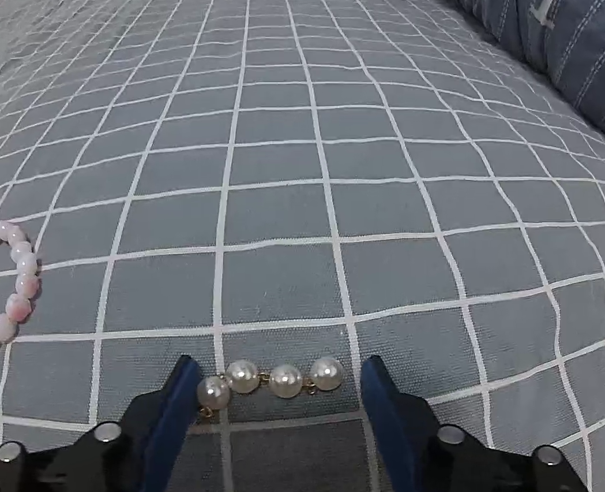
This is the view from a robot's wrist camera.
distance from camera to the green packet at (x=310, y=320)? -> not visible
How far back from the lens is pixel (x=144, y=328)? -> ~4.9 inches
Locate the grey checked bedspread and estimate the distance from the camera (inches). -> (x=332, y=160), 7.4 inches
